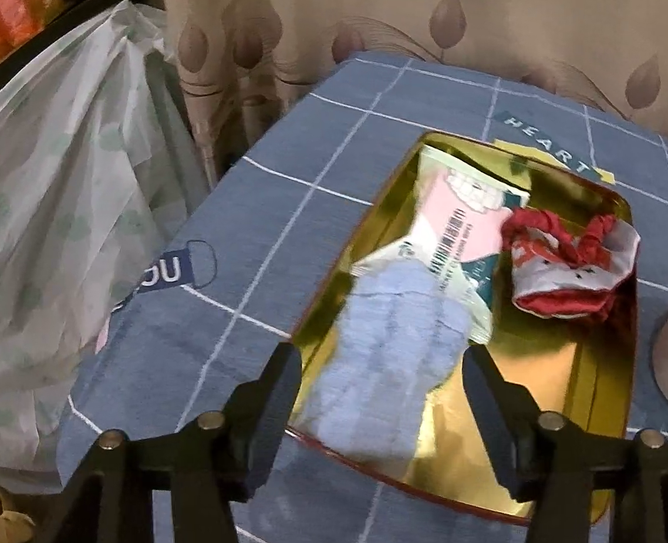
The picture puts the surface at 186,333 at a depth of 9.1 inches.
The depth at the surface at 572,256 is 7.5 inches.
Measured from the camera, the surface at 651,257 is 8.7 inches away.
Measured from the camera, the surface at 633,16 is 9.0 inches away.
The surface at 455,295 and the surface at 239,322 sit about 5.5 inches from each other.
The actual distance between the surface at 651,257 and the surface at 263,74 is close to 25.3 inches.
